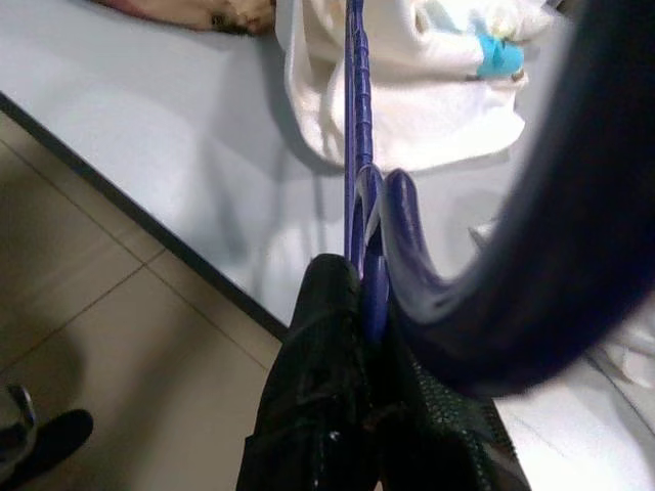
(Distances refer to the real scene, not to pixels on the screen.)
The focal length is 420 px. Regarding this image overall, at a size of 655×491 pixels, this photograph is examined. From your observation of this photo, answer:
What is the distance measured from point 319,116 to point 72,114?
0.446ft

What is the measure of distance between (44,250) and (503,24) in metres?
0.919

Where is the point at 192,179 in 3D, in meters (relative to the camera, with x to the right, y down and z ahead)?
(-0.074, -0.035, 0.227)

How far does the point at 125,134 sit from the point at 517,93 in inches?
14.25

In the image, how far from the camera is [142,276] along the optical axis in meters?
0.890

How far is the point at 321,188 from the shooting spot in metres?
0.253

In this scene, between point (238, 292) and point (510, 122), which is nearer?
point (238, 292)

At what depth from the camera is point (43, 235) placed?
0.867m

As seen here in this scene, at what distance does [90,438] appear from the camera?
2.445 ft

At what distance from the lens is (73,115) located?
223 mm

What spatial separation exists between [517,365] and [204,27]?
0.310 m

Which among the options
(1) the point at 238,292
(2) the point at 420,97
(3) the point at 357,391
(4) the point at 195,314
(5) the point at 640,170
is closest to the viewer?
(5) the point at 640,170

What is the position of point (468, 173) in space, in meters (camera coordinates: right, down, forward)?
(0.106, -0.052, 0.307)

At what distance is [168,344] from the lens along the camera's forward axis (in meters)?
0.844

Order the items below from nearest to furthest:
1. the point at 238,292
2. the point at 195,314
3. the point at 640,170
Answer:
the point at 640,170, the point at 238,292, the point at 195,314

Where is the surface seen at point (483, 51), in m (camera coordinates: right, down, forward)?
(0.119, -0.145, 0.310)

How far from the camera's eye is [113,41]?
0.261 metres

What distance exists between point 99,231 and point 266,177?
2.646 feet

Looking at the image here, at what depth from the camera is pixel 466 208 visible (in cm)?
28.6

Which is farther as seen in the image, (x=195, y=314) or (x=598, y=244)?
(x=195, y=314)

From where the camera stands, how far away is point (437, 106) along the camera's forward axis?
304 millimetres

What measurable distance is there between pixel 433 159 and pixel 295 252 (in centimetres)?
13.2

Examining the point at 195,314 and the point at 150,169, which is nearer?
the point at 150,169
